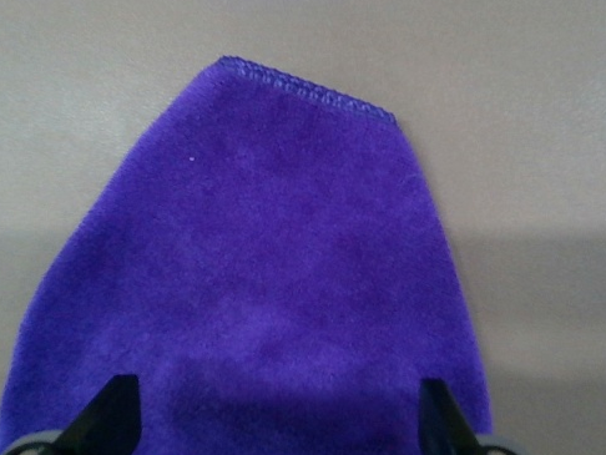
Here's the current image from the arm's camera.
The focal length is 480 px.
Query: Which one is farther, camera-wise: the surface at [112, 454] or the cloth near [251, 286]?
Result: The cloth near [251, 286].
